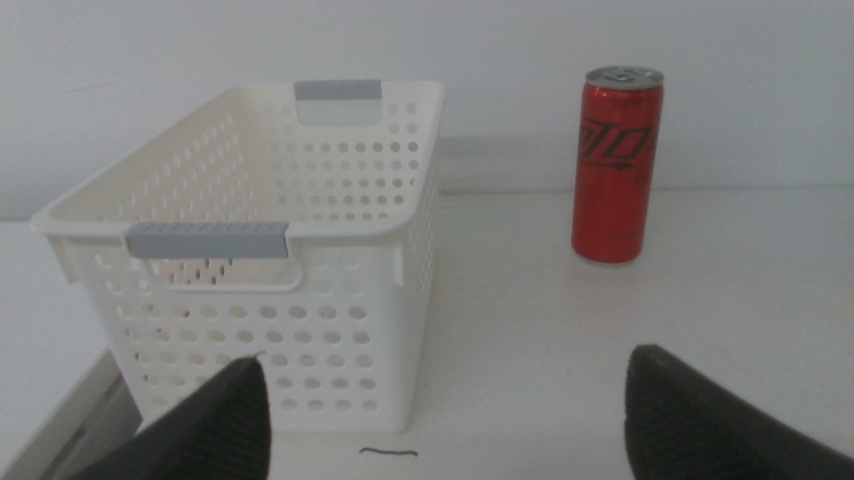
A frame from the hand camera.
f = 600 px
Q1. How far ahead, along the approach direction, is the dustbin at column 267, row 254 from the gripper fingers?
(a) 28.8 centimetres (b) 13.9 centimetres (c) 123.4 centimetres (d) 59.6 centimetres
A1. b

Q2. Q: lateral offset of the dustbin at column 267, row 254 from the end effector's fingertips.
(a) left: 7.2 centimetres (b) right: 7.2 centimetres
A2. a

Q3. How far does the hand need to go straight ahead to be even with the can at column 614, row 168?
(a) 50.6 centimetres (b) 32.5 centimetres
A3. b

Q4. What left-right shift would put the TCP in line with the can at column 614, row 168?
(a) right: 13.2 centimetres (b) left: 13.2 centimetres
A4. a

